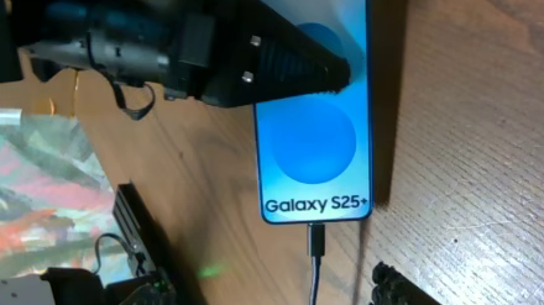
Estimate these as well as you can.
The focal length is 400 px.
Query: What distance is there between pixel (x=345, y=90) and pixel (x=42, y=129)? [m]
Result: Around 0.854 m, point to point.
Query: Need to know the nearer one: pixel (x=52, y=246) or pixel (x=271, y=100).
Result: It's pixel (x=271, y=100).
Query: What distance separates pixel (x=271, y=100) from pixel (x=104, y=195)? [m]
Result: Roughly 0.974 m in a straight line.
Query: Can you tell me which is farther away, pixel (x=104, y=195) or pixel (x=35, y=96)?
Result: Pixel (x=104, y=195), by depth.
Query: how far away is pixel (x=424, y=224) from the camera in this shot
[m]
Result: It's roughly 0.256 m from the lens.
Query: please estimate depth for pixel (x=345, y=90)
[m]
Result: Somewhere near 0.255 m.
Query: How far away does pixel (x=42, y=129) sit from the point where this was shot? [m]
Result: It's 0.891 m away.
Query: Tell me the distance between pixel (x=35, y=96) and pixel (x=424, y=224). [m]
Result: Straight line: 0.848 m.
